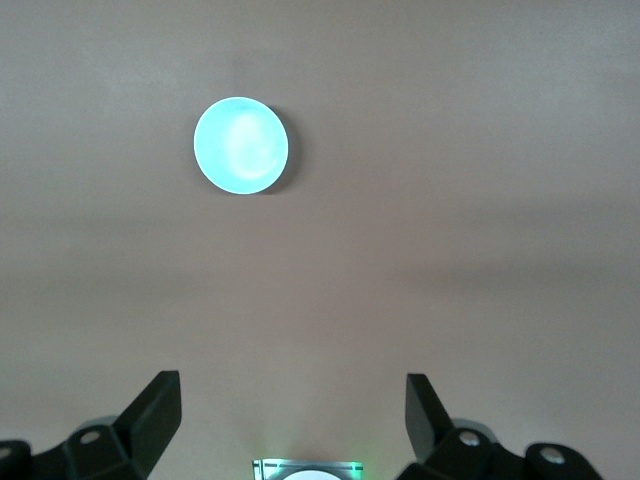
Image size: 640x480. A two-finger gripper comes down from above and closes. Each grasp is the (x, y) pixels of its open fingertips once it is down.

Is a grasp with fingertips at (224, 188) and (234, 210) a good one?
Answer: No

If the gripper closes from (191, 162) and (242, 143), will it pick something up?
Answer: Yes

